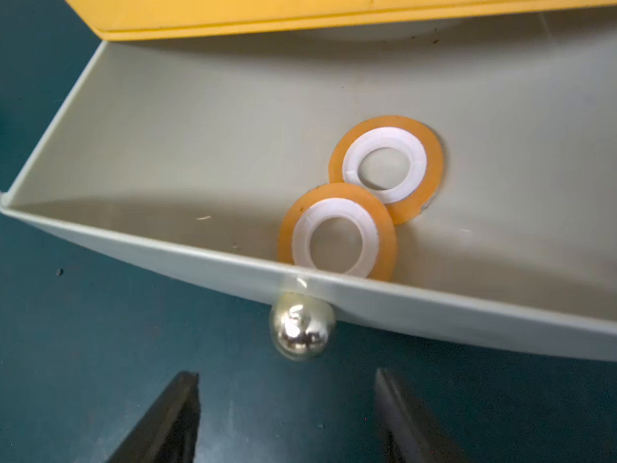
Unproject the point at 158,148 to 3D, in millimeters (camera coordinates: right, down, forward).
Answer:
(-76, -39, 156)

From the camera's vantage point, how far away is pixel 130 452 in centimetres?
6.3

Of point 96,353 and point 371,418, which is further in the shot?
point 96,353

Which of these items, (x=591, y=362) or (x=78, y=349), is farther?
(x=78, y=349)

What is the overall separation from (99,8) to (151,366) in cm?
16.4

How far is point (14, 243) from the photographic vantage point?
218mm

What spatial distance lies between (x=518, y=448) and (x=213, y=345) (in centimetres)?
14.2

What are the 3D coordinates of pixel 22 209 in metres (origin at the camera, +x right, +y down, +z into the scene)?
(-0.108, -0.008, 0.112)

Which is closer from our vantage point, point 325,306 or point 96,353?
point 325,306

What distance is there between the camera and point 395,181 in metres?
0.174

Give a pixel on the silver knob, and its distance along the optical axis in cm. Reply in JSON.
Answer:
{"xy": [302, 328], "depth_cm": 11.1}

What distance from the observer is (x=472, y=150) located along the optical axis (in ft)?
0.555

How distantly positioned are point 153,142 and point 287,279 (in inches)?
4.14

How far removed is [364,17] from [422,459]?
4.47 inches

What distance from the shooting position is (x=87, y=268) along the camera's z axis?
20.4cm

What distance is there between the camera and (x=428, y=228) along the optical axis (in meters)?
0.169

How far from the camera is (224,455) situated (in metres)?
0.158

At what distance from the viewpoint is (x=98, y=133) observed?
5.25 inches
